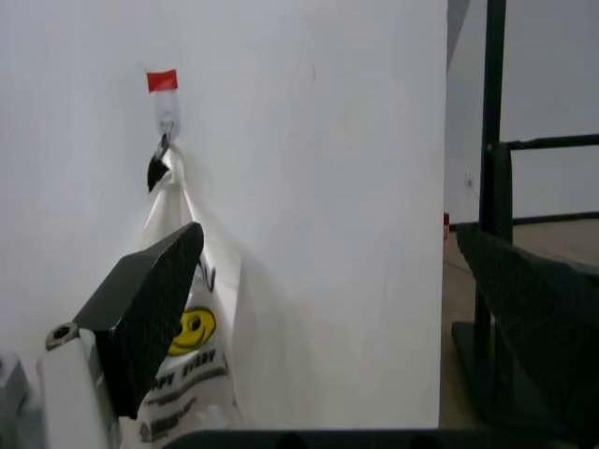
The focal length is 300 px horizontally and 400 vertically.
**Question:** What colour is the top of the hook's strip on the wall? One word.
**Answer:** Red

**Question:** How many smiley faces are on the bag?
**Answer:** There is one smiley face on the bag.

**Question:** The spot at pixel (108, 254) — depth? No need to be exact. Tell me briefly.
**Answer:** 54cm.

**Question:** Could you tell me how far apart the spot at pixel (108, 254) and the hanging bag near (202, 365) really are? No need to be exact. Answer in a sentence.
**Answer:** They're about 23cm apart.

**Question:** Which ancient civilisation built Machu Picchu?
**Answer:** The Inca

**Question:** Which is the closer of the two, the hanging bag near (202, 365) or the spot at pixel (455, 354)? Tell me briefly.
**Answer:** The hanging bag near (202, 365).

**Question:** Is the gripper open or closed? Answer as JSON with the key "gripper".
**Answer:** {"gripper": "open"}

